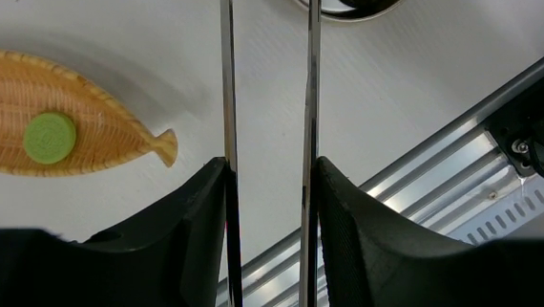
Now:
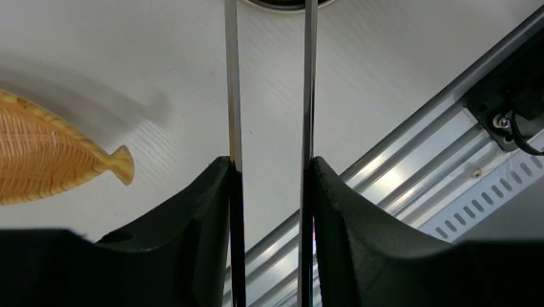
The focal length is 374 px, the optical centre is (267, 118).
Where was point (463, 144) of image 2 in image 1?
[481, 166]
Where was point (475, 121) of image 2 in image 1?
[495, 145]
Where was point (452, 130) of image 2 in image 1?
[472, 151]
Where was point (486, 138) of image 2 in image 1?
[503, 162]
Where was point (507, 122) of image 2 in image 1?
[525, 148]
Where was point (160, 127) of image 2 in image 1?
[200, 120]
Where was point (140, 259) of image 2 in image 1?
on the gripper
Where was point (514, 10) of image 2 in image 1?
[539, 43]
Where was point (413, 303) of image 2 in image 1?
on the gripper
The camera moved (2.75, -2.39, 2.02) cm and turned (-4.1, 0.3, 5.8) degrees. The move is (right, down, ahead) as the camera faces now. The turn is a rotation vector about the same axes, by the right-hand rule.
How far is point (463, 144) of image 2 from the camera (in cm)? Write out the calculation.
Same point in image 1: (481, 166)
Lens distortion: small
Without the rotation = (481, 166) rotated by (4.1, -0.3, -5.8) degrees = (480, 117)
Disparity in y = 117 − 144 = -27 px
Pixels from centre = 117 − 118 = -1 px
Depth = (focal length × move down − pixels from centre × move ahead) ÷ disparity = (374 × (-2.39) − (-1) × 2.02) ÷ (-27) = (-893.86 − (-2.02)) ÷ (-27) = -891.84 ÷ (-27) = 33.0 cm
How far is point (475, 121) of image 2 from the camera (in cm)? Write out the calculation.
Same point in image 1: (495, 145)
Lens distortion: small
Without the rotation = (495, 145) rotated by (4.1, -0.3, -5.8) degrees = (492, 95)
Disparity in y = 95 − 121 = -26 px
Pixels from centre = 95 − 118 = -23 px
Depth = (focal length × move down − pixels from centre × move ahead) ÷ disparity = (374 × (-2.39) − (-23) × 2.02) ÷ (-26) = (-893.86 − (-46.46)) ÷ (-26) = -847.4 ÷ (-26) = 32.6 cm
